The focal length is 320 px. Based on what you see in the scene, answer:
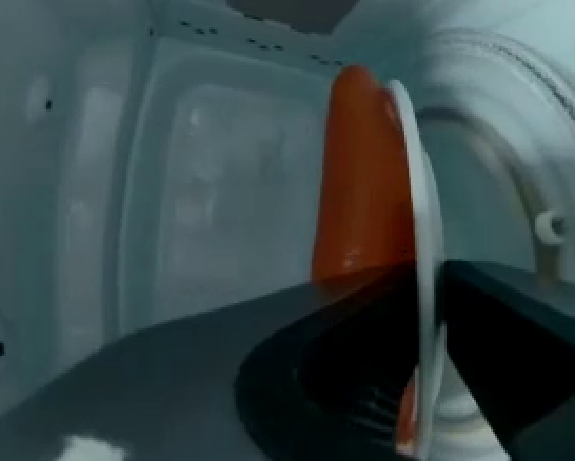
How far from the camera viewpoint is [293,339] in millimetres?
74

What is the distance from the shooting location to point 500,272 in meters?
0.09

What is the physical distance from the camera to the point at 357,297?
0.09m

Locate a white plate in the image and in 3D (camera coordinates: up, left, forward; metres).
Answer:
[426, 211], at (0.005, -0.045, 0.102)

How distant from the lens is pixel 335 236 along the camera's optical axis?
0.13 metres

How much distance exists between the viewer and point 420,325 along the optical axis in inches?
4.26

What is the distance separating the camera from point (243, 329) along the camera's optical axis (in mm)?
78

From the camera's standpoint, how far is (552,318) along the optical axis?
2.26 inches

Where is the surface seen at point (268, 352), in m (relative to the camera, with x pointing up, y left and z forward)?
(-0.024, 0.005, 0.070)

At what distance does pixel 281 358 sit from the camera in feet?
0.22
